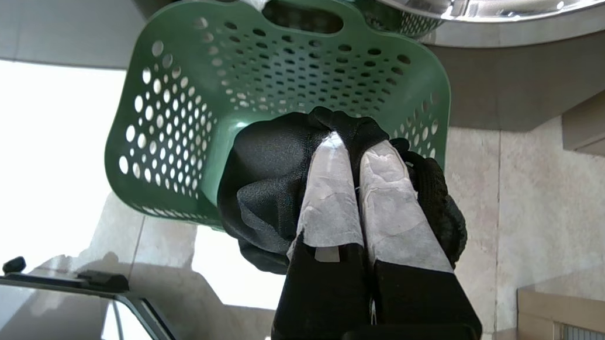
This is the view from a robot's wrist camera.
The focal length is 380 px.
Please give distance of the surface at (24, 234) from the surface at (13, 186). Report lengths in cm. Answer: 9.6 cm.
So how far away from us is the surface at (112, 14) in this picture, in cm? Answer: 58.4 cm.
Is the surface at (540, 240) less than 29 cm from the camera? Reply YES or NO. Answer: NO.
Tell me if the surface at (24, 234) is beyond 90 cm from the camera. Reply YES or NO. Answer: NO.
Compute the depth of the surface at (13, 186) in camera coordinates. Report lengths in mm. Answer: 729 mm.
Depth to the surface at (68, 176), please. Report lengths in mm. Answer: 732 mm.
